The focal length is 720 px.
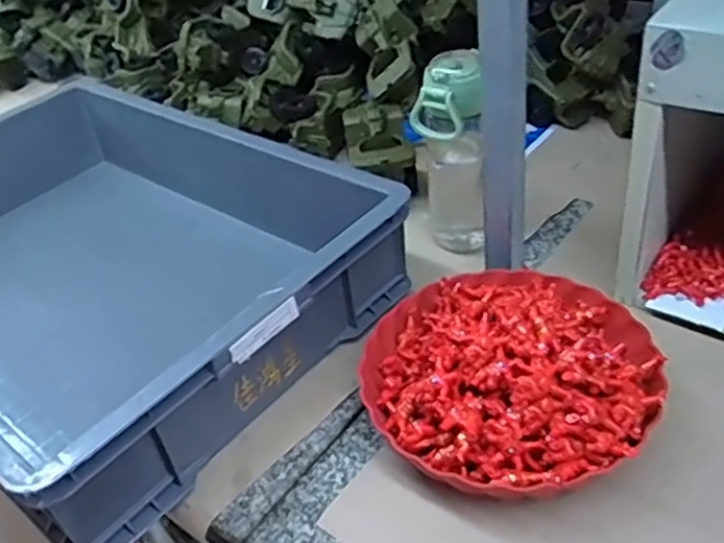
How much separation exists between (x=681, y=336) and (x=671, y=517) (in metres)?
0.198

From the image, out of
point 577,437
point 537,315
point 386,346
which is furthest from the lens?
point 386,346

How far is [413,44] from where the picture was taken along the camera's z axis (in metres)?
1.022

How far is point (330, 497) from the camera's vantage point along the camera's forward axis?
587 mm

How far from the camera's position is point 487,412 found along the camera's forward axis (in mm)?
567

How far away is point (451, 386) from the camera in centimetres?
57.7

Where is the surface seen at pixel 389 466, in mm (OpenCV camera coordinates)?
(23, 160, 590)

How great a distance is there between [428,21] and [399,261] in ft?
1.671

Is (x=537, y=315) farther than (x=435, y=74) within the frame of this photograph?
No

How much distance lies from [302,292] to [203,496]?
186 millimetres

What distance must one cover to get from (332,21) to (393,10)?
10.1 cm

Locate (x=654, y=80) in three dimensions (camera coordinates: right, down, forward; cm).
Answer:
(23.6, -15.4, 58.0)

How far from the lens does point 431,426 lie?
58.7 centimetres

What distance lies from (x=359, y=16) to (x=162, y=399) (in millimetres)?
718

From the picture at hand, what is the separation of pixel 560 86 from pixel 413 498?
681 mm

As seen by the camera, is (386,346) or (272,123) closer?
(386,346)

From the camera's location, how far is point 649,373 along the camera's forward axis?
59.2 centimetres

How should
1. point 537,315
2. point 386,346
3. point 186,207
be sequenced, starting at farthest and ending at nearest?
point 186,207 → point 386,346 → point 537,315

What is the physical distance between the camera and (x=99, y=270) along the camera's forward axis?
965 mm

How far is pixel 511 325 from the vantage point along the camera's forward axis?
23.49 inches

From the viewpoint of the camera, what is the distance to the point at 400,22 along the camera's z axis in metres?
1.027

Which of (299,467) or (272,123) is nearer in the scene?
(299,467)

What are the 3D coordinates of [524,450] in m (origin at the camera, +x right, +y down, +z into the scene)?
(0.122, 0.135, 0.540)
